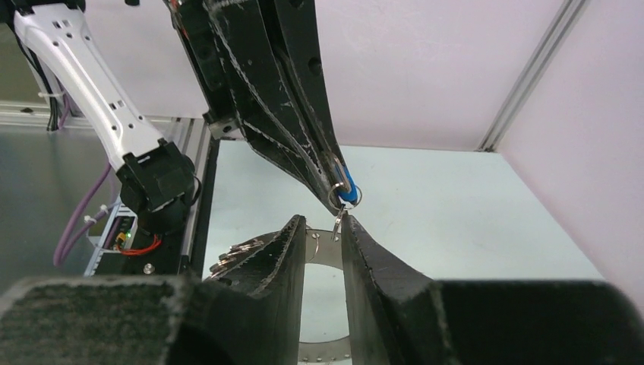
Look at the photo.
Input: The point at (129, 107) further away than the point at (172, 127)? Answer yes or no.
Output: No.
Input: Give me the depth of the point at (449, 39). Roughly is fine.
Output: About 70 centimetres.
Input: How far does the camera sit from the point at (411, 43)? Roughly is fine.
Output: About 69 centimetres.
Input: Work out how far the point at (267, 166) is from the camera's viewpoint. Roughly is fine.
Output: About 67 centimetres.
Input: Between the point at (411, 43) and the point at (172, 127), how far is it? Roughly is fine.
Output: About 55 centimetres.
